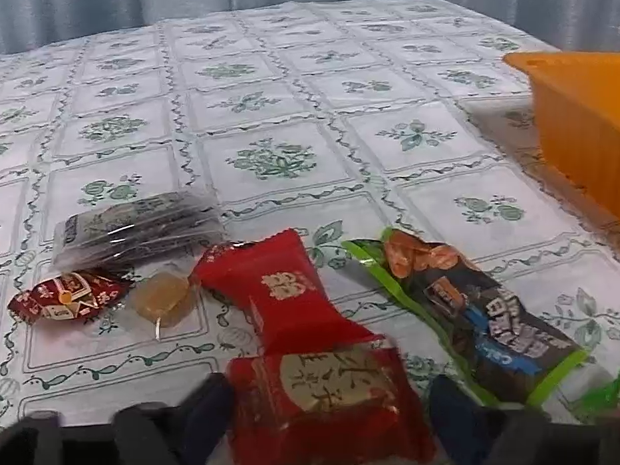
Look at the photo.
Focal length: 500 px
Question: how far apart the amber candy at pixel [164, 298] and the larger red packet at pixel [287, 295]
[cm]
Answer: Approximately 5.8 cm

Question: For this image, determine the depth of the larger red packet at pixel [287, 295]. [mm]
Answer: Approximately 181 mm

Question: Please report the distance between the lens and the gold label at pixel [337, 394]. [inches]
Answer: Approximately 5.7 in

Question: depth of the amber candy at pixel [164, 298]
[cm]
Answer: Approximately 20.2 cm

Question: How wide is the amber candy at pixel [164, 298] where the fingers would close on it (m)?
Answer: Approximately 0.028 m

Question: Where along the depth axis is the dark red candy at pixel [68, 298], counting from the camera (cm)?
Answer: Approximately 18.9 cm

